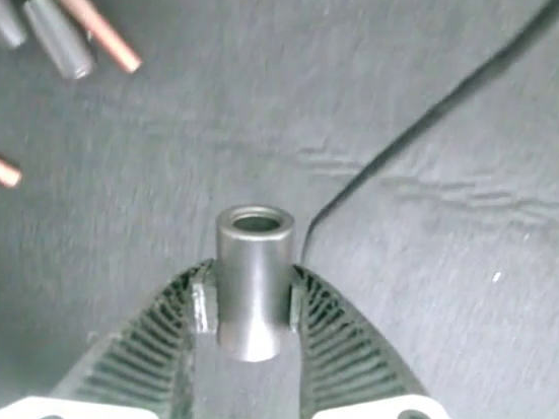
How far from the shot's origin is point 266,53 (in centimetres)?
21.3

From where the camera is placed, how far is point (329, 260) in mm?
246

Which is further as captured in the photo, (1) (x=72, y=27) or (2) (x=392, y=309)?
(2) (x=392, y=309)

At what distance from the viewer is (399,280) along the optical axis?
0.251m

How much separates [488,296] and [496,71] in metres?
0.120

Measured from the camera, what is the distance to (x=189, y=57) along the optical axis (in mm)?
213

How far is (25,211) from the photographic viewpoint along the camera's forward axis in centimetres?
23.3

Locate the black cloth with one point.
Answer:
[426, 118]

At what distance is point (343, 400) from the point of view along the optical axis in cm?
8.3

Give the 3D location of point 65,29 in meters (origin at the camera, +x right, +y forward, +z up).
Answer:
(-0.090, 0.192, 0.075)

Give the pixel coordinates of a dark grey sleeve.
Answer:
(256, 260)

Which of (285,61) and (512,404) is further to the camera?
(512,404)

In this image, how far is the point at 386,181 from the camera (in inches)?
9.21

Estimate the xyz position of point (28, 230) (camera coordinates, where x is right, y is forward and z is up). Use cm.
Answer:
(-12.9, 23.6, -1.1)

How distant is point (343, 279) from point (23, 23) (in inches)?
7.83

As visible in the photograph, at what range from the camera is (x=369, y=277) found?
25.0cm

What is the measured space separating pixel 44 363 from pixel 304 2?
0.235 m

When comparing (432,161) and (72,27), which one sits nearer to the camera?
(72,27)

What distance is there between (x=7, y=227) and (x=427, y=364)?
0.794 feet
